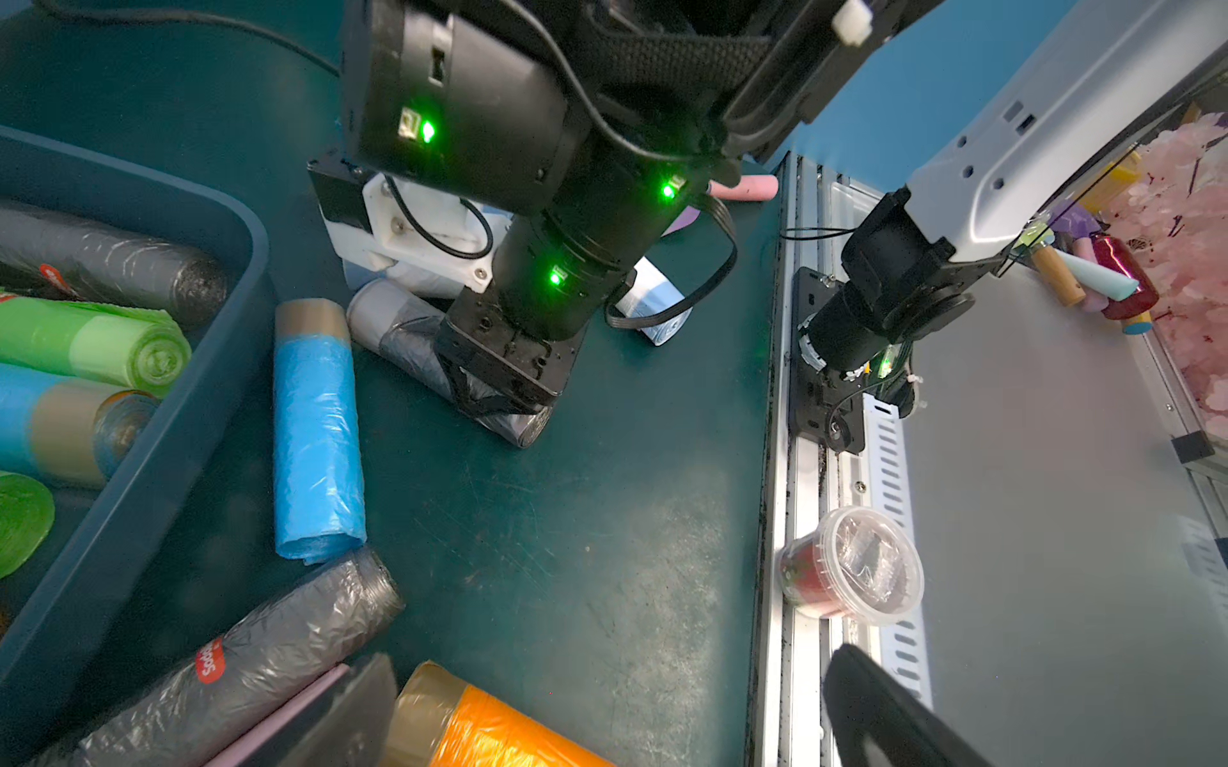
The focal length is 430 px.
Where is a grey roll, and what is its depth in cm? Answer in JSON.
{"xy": [121, 267], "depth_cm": 24.5}
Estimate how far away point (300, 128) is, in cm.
38.4
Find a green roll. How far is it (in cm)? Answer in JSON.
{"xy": [100, 342], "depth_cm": 22.5}
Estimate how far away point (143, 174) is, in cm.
24.2
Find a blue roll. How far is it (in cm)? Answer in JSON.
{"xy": [317, 461], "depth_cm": 23.4}
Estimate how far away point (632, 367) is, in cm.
36.2
